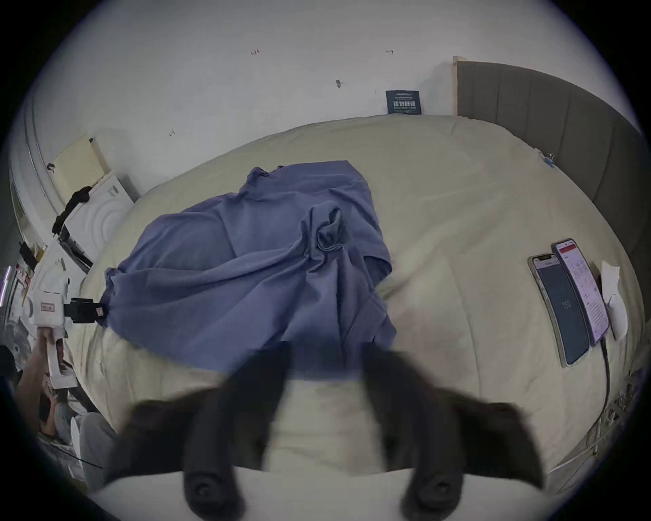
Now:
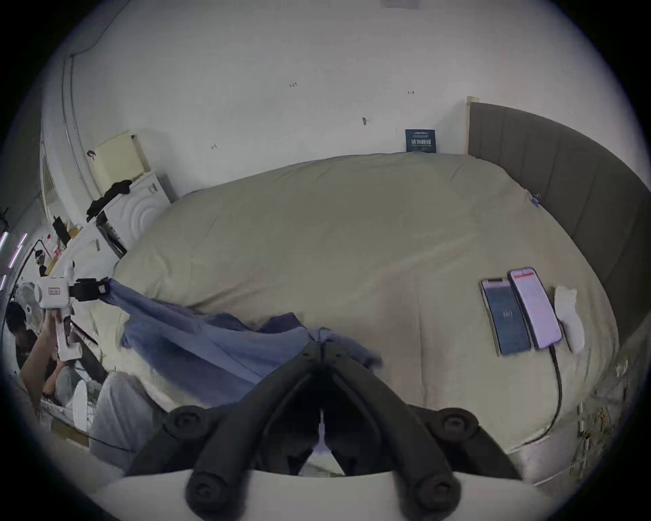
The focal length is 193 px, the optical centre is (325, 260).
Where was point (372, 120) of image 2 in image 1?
[347, 82]
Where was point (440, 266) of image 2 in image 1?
[476, 240]
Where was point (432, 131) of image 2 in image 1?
[416, 92]
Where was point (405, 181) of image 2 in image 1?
[396, 139]
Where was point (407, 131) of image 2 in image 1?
[388, 93]
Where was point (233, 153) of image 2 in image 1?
[193, 137]
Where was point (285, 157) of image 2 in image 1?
[251, 133]
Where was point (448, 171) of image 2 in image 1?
[444, 129]
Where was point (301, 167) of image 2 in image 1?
[268, 139]
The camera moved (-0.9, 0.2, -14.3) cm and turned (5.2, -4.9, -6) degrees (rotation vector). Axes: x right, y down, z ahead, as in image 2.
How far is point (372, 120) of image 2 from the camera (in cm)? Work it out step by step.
Same point in image 1: (347, 82)
Lens distortion: too large to triangulate
Estimated depth ~ 84.7 cm
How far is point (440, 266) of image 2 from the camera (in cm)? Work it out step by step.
Same point in image 1: (476, 240)
Lens distortion: too large to triangulate
Estimated depth ~ 31.6 cm
